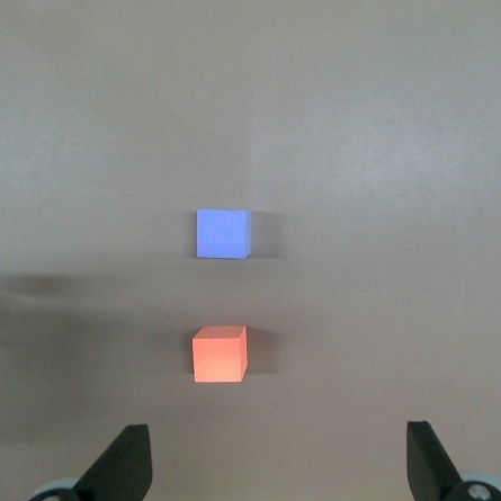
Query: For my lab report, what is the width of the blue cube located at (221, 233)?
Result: 6.6 cm.
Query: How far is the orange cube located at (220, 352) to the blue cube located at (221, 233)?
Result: 15.6 cm.
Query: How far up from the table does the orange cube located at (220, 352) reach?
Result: 6.1 cm.
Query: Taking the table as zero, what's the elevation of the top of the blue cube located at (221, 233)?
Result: 6.2 cm.
